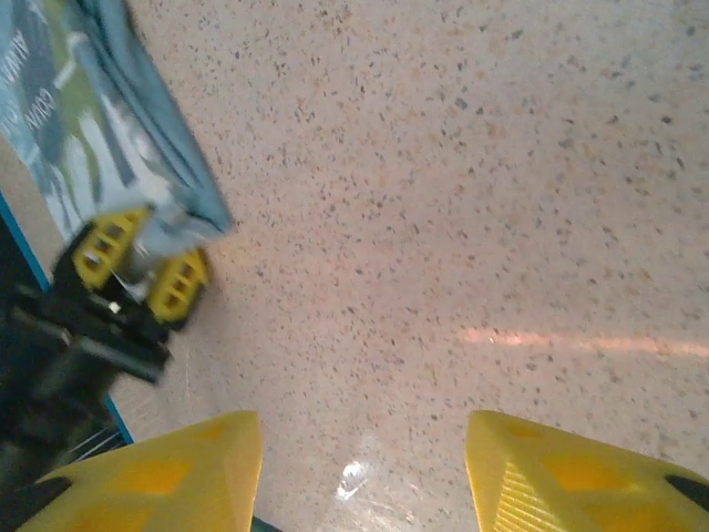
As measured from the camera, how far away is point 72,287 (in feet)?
0.812

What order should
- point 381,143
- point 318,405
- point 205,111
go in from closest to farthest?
point 381,143 < point 205,111 < point 318,405

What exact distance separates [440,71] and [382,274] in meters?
0.096

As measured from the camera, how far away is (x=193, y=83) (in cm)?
24.1

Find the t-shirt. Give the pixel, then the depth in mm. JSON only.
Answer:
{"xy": [89, 133], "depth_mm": 280}

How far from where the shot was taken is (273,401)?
1.103 feet

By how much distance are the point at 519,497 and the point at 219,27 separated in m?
0.233

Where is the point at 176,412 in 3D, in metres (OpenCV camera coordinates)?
(-0.200, 0.159, 0.480)

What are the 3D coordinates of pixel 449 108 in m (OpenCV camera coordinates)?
(0.035, -0.061, 0.163)

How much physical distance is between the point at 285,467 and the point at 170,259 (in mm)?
205

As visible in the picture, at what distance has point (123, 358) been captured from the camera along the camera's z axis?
10.42 inches

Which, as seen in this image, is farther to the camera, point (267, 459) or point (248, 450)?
point (267, 459)

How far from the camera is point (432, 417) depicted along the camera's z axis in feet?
0.778

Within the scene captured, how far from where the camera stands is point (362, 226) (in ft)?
0.693

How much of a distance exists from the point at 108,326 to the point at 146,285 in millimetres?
37

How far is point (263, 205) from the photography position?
24.9cm

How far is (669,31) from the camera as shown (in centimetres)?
11.8

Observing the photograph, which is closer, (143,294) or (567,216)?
(567,216)
